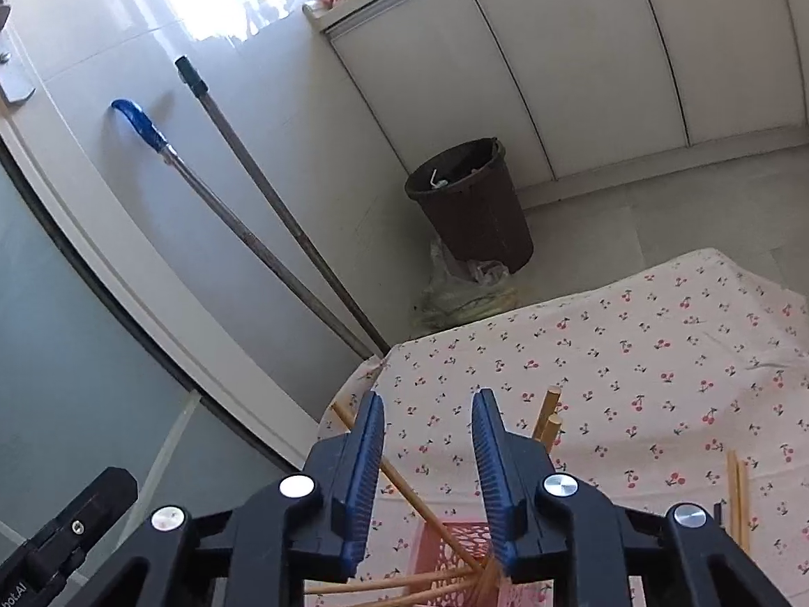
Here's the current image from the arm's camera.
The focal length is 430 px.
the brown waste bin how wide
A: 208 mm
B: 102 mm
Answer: A
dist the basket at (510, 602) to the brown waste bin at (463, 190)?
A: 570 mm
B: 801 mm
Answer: B
